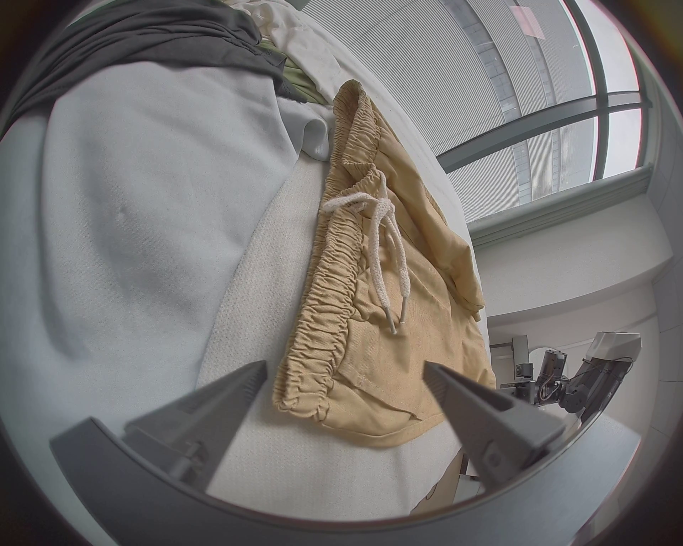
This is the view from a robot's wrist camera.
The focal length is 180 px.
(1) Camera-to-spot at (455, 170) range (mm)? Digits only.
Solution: 1159
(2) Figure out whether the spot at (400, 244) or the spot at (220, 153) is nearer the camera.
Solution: spot at (220, 153)
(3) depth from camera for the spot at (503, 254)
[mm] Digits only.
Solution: 1510
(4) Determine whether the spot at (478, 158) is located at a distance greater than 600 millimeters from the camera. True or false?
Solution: True.
